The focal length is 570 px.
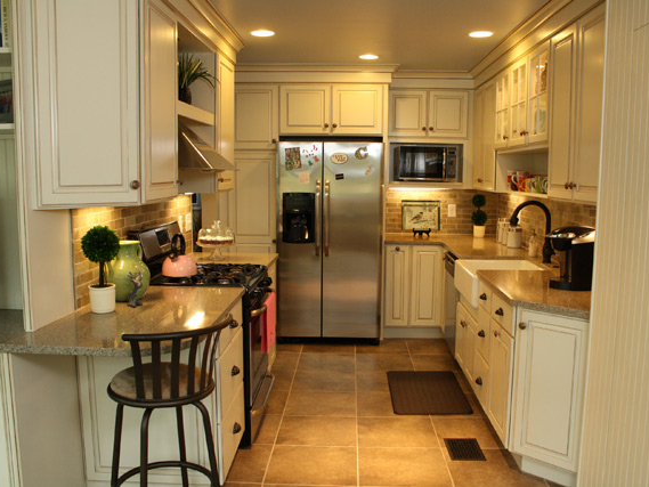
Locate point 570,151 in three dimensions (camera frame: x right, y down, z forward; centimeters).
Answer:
(133, -50, 309)

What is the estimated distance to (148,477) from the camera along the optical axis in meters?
2.62

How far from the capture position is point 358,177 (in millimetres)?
4867

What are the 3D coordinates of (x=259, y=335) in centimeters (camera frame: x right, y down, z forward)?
(-38, 54, 335)

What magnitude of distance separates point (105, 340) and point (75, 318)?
40 cm

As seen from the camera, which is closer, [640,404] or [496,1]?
[640,404]

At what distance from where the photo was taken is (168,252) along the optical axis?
3542mm

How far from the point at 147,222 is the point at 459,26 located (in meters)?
2.33

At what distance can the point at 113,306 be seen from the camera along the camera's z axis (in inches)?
100

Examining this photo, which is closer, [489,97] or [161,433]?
[161,433]

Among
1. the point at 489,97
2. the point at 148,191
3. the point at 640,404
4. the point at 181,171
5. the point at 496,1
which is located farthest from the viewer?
the point at 489,97

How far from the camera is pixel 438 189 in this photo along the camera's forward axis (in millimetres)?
5619

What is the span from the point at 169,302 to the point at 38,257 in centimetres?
64

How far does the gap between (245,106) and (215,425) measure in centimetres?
323

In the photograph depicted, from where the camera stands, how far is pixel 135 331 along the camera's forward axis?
226cm

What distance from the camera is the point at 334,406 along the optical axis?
375 centimetres

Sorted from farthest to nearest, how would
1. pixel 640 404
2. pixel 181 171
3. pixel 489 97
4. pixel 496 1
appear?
pixel 489 97, pixel 181 171, pixel 496 1, pixel 640 404

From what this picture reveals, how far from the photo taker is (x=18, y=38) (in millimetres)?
2188

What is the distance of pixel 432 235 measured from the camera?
5510mm

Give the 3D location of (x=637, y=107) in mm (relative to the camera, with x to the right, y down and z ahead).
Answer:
(1125, -489, 2050)

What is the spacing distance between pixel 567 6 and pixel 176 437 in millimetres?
2946

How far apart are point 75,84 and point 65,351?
104 centimetres

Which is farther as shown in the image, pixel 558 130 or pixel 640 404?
pixel 558 130
